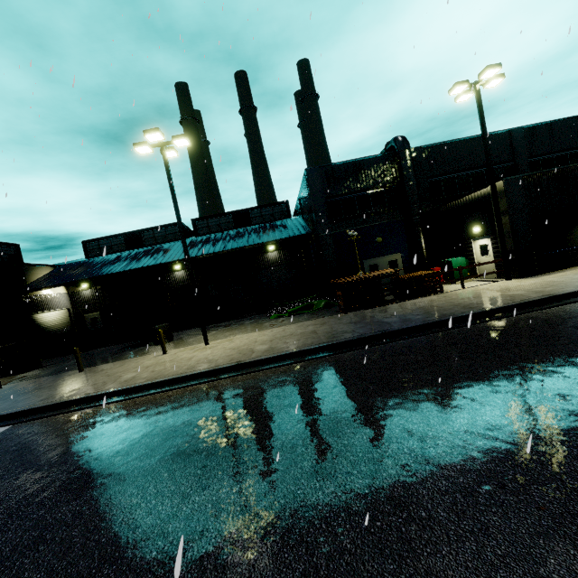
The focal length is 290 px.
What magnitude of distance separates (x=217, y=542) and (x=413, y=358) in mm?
6027

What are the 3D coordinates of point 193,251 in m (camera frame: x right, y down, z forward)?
(-8.01, -3.15, 24.30)

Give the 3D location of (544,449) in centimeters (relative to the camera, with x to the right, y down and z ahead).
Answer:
(326, 205, 370)

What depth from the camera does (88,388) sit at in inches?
411

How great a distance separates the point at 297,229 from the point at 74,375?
59.2ft

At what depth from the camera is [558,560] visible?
2.46 m

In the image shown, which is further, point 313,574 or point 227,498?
point 227,498

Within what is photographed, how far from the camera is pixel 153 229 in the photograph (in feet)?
104

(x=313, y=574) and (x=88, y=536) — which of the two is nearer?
(x=313, y=574)

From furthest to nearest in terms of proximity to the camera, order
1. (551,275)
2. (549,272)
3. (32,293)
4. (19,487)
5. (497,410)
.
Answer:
(32,293) > (549,272) > (551,275) > (19,487) > (497,410)

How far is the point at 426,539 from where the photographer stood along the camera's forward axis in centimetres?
287

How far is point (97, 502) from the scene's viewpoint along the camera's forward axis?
4461 mm

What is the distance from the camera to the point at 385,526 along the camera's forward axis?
10.1 ft

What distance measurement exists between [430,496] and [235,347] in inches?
385

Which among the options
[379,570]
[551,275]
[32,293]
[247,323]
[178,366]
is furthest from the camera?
[32,293]

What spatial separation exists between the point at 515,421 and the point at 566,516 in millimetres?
1690

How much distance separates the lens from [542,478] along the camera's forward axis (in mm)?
3285

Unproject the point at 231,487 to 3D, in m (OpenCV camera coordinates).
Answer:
(-0.83, 2.87, 4.19)

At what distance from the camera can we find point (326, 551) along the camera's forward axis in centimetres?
296

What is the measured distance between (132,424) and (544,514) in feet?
25.4

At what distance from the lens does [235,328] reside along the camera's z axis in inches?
736

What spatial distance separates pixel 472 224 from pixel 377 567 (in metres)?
18.7

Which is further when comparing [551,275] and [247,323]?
[247,323]
